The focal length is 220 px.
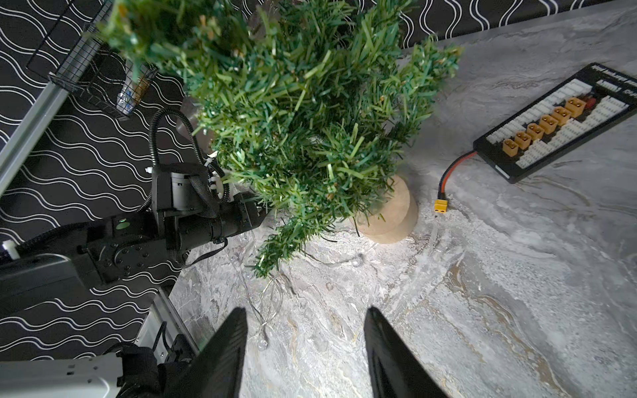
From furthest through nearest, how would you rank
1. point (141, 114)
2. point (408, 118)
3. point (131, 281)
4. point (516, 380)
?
1. point (131, 281)
2. point (141, 114)
3. point (516, 380)
4. point (408, 118)

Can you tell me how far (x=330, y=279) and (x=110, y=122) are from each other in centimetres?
61.5

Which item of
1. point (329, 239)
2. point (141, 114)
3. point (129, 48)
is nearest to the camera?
point (129, 48)

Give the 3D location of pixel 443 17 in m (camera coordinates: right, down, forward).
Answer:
(0.251, -0.309, 0.415)

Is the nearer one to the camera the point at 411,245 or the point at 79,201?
the point at 411,245

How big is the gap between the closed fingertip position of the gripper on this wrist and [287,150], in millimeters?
96

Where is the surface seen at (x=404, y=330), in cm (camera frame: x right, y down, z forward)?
(12.4, 16.3, 28.8)

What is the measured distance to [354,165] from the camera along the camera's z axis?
130 mm

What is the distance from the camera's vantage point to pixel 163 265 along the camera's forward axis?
2.235 feet

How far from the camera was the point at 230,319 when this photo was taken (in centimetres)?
7.9

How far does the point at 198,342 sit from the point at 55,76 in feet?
1.914

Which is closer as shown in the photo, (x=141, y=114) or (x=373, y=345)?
(x=373, y=345)

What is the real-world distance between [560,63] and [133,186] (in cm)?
86.9

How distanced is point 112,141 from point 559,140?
82.6cm

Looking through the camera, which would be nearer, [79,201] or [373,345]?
[373,345]

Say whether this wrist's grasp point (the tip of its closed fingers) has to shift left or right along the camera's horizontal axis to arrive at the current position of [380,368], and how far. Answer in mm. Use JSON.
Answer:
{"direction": "right", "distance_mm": 26}

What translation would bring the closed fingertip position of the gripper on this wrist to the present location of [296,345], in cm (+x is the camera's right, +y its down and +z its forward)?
(-2.2, 18.0, 27.0)

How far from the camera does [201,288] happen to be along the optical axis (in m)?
0.568

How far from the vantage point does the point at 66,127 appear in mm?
485

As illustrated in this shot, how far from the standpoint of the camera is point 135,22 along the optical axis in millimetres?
71

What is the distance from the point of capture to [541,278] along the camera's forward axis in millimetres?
235

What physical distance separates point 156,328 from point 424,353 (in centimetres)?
67.1

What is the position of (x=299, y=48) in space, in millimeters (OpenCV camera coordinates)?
(-5, -68, 111)

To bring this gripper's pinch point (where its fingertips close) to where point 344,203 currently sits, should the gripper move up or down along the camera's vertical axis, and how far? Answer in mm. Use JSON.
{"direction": "up", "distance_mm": 46}

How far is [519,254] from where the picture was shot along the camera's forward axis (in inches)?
9.92

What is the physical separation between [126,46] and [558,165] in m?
0.401

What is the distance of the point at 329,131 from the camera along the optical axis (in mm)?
151
